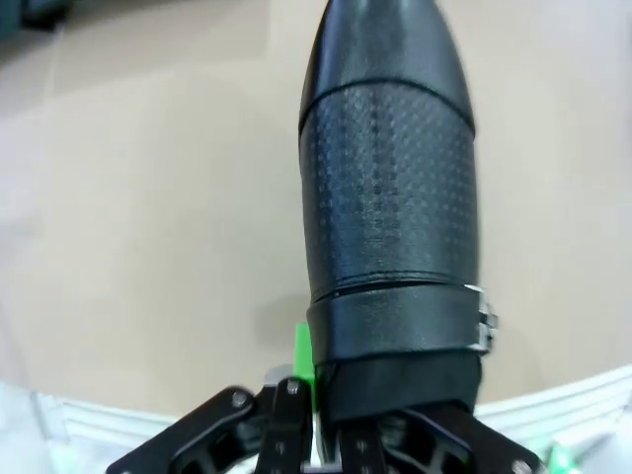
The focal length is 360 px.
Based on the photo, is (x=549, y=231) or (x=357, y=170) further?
(x=549, y=231)

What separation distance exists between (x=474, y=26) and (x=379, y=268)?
0.258 meters

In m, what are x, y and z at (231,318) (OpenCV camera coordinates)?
(-0.064, 0.056, 0.262)

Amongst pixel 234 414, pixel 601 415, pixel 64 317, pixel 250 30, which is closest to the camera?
pixel 234 414

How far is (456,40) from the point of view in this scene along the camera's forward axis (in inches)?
9.46

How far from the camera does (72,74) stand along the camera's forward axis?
0.253 metres

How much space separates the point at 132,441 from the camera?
0.425 m

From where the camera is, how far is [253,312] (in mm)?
261

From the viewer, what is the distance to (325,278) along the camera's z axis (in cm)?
11.0

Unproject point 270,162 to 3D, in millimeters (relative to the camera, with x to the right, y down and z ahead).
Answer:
(-33, -59, 253)

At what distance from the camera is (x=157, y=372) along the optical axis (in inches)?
10.53

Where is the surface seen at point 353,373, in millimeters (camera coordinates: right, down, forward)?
(10, 37, 97)

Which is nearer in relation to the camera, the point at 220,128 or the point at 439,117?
the point at 439,117

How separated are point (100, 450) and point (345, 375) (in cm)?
56.5

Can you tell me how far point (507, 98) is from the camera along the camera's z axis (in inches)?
9.54

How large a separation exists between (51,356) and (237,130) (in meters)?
0.281

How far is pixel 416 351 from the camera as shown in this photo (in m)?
0.095

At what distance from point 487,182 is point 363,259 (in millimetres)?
191

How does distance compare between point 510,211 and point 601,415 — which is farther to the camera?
point 601,415

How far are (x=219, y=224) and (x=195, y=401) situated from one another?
0.488 ft

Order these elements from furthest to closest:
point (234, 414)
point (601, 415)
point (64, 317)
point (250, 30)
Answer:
point (601, 415)
point (64, 317)
point (250, 30)
point (234, 414)

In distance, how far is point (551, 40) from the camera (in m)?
0.235

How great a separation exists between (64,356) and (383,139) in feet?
1.110
